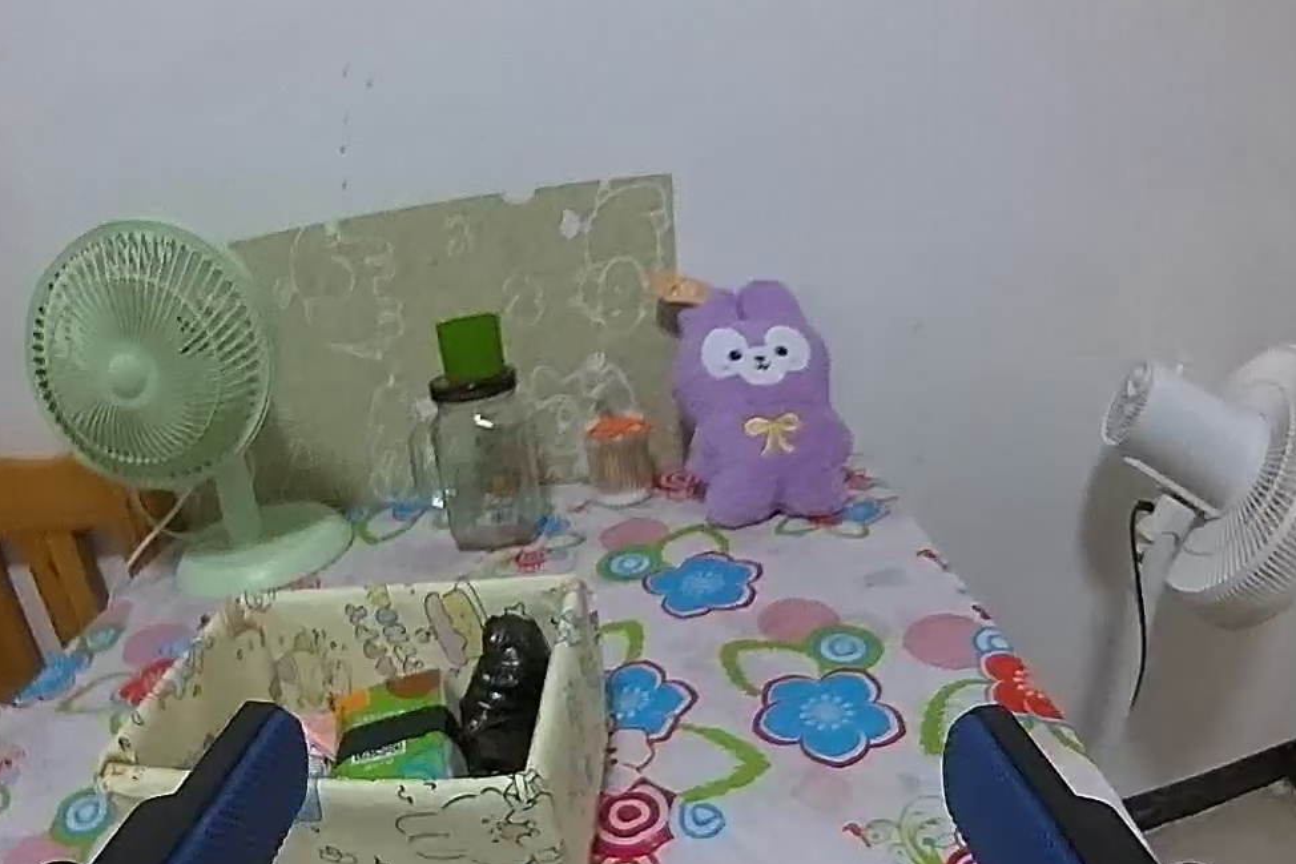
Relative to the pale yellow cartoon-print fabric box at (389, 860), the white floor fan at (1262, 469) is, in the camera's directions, 0.67 m right, 0.15 m up and 0.31 m forward.
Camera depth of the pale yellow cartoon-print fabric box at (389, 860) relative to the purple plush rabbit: closer.
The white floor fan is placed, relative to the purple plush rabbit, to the right in this shot.
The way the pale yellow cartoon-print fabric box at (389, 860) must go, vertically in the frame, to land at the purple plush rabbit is up.
